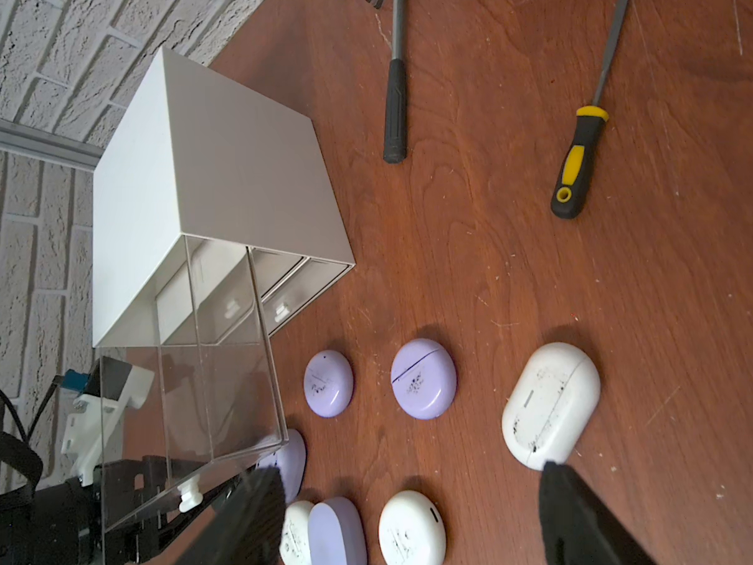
Input: left or right to line up w/ the yellow-handled screwdriver at (x=568, y=196)?
Output: Right.
Input: In the end effector frame, what up/down move lines me up with the yellow-handled screwdriver at (x=568, y=196)?
Output: Up by 0.8cm.
Input: How much more forward travel do the fingers need to be level with the yellow-handled screwdriver at (x=568, y=196)?
Output: 16.6cm.
